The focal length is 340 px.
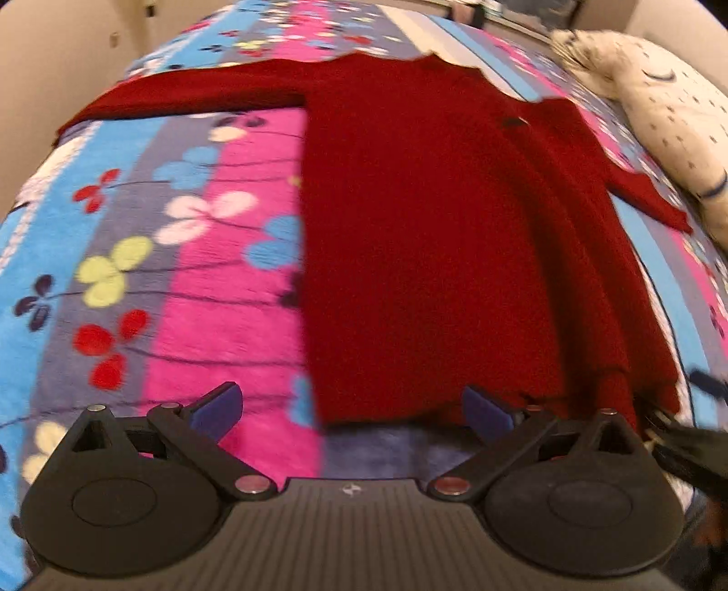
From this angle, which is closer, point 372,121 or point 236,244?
point 236,244

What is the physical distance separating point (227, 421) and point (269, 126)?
1.144 feet

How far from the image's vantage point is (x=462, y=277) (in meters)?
0.242

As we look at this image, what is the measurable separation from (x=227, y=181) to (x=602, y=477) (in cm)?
33.4

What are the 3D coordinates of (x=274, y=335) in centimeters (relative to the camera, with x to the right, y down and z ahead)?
(-5.3, 2.0, 22.0)

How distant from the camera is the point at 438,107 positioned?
0.390 metres

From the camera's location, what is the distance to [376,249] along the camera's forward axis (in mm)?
250

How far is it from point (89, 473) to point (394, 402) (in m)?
0.168

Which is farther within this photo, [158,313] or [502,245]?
[502,245]

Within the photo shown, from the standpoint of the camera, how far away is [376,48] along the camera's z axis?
585mm

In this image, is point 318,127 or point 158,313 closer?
point 158,313

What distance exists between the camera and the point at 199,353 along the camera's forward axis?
0.667 feet

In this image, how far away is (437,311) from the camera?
224 mm

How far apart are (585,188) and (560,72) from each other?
1143 mm

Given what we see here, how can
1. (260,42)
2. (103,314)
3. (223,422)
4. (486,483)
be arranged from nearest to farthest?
1. (486,483)
2. (223,422)
3. (103,314)
4. (260,42)

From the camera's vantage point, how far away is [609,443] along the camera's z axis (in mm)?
73

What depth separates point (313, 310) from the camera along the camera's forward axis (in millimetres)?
224

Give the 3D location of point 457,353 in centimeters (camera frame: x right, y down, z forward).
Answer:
(6.6, 3.1, 20.9)

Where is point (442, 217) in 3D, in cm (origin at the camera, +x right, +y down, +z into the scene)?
(7.5, -7.5, 27.7)

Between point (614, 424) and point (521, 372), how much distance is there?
0.450 ft

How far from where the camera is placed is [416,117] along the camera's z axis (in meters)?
0.367

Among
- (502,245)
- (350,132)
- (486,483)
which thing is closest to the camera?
(486,483)

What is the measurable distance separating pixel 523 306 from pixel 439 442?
121mm
